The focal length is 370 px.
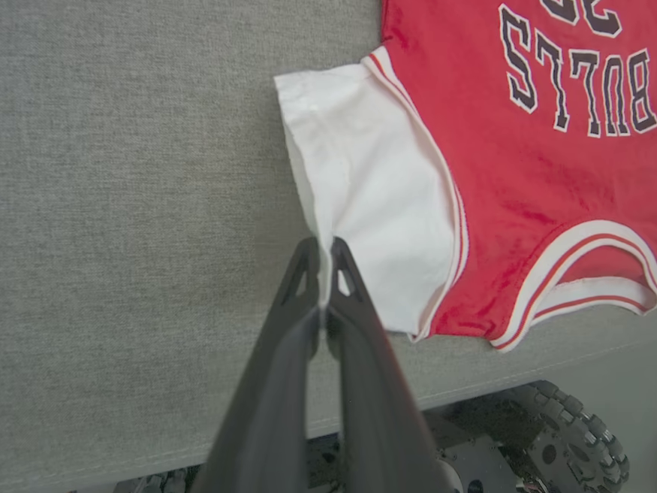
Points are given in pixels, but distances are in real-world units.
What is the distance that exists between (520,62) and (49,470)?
1.106 ft

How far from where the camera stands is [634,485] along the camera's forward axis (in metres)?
0.762

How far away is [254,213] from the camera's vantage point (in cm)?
17.7

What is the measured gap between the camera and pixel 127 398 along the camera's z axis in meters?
0.165

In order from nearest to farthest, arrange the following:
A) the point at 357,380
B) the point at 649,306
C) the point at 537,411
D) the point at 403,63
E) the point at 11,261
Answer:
the point at 357,380 → the point at 11,261 → the point at 403,63 → the point at 649,306 → the point at 537,411

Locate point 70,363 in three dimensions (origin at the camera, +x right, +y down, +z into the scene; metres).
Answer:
(-0.112, 0.051, 0.154)

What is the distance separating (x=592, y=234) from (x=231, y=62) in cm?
24.9

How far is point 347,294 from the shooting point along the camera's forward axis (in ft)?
0.285

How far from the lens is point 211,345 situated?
0.175 metres

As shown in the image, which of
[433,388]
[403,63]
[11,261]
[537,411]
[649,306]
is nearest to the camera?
[11,261]

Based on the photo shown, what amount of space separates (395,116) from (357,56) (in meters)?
0.042

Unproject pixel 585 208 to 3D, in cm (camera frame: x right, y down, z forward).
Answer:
(17.3, -2.6, 25.1)

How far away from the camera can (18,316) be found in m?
0.145

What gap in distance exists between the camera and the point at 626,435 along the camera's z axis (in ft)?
2.506

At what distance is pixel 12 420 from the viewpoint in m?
0.149

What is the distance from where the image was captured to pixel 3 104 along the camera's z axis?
13.8 centimetres

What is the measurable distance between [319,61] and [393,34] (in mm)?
47

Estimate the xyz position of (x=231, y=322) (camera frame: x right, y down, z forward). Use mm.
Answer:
(-47, 36, 177)

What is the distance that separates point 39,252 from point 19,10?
0.343 feet

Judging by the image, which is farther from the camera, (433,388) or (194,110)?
(433,388)

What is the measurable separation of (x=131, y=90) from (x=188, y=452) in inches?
6.84

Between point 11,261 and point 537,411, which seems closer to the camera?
point 11,261

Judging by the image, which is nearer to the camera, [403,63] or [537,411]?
[403,63]
